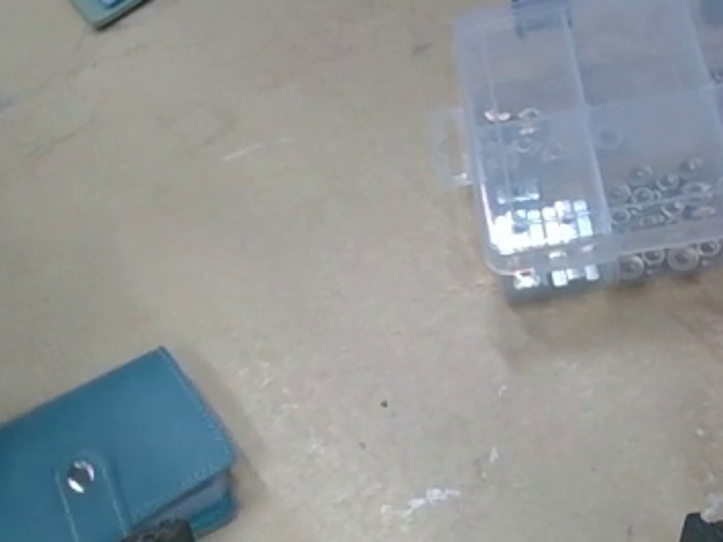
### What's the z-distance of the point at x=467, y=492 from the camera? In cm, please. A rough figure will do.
~33 cm

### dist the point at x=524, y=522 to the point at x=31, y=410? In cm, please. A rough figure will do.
~22 cm

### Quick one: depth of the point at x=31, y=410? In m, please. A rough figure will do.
~0.40 m

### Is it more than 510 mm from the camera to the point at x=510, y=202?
no

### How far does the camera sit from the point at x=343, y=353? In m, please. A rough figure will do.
~0.38 m

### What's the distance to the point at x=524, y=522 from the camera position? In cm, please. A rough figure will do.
~32 cm

